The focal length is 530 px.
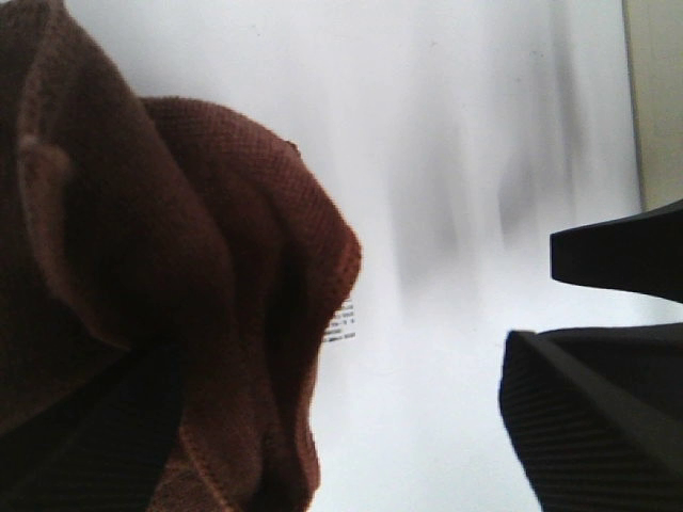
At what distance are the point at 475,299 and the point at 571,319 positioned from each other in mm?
89

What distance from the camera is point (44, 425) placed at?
0.265 ft

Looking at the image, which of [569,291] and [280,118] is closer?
[280,118]

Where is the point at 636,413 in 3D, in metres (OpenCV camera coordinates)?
(0.047, 0.028, 0.083)

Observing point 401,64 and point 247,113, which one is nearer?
point 247,113

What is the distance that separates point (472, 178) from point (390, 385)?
104 millimetres

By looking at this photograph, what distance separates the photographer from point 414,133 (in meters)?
0.23

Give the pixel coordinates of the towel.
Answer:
(180,299)

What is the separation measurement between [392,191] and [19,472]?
172 mm

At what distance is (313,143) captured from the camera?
0.20 meters

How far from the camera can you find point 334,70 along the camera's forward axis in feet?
0.67

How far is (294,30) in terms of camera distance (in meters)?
0.19

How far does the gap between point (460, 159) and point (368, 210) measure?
0.199 feet

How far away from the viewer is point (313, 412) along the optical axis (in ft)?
0.64

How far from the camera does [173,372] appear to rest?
0.11 meters

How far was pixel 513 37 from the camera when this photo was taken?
0.27 metres

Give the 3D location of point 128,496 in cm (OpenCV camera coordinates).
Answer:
(-3.7, 4.7, 9.4)

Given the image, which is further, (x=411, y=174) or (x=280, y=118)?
(x=411, y=174)
